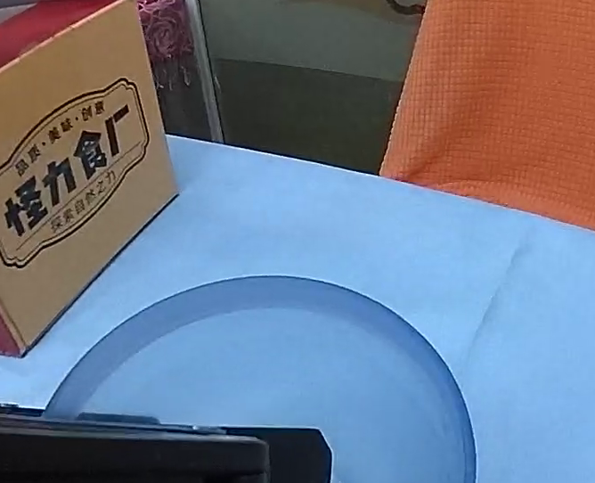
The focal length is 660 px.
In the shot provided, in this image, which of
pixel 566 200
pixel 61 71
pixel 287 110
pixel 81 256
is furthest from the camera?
pixel 287 110

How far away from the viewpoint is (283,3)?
4.710 feet

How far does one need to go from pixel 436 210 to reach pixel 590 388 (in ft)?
0.38

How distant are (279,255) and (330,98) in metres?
1.29

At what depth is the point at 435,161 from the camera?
2.416 ft

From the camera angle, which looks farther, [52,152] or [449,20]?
[449,20]

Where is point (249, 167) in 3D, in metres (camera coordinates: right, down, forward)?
(-0.025, -0.040, 0.350)

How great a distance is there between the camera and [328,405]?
151 millimetres

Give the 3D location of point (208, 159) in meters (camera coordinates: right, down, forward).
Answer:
(-0.049, -0.045, 0.362)

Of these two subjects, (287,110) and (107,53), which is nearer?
(107,53)

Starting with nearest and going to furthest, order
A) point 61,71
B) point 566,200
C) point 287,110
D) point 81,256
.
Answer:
point 61,71
point 81,256
point 566,200
point 287,110

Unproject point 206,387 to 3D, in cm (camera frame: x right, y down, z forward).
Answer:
(-2.2, 3.4, 15.7)

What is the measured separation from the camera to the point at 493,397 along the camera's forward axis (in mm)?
209

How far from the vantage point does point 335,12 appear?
1381 millimetres

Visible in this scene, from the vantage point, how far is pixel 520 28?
63.9cm

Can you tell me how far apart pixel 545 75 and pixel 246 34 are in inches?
40.49

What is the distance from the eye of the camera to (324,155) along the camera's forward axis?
5.362ft

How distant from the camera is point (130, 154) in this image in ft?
0.99

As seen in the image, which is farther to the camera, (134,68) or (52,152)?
(134,68)

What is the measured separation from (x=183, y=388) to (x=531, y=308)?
0.14 meters

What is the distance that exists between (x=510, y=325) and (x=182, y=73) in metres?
1.50

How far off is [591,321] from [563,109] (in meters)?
0.47

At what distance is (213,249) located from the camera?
0.30 meters
